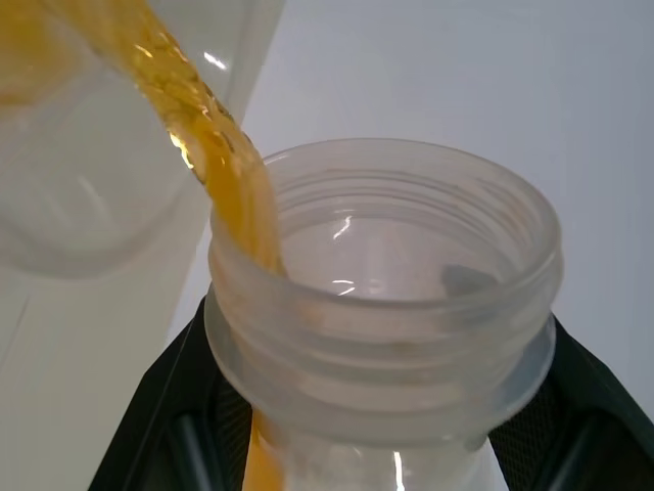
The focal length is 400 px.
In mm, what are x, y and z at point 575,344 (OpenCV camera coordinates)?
(46, 18, 72)

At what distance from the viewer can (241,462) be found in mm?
74

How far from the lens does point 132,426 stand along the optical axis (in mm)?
61

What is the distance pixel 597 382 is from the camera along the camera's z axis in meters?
0.07

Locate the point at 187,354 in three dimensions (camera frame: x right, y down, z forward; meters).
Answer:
(-0.023, 0.019, 0.068)

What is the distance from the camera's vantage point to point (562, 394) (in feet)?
0.21

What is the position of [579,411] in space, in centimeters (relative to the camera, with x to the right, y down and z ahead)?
(4.0, 2.6, 6.2)

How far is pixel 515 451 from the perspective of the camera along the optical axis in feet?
0.24

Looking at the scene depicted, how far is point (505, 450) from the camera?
75 millimetres

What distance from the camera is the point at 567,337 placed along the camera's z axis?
72mm

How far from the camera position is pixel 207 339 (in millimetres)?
70

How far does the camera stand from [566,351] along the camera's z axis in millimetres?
70
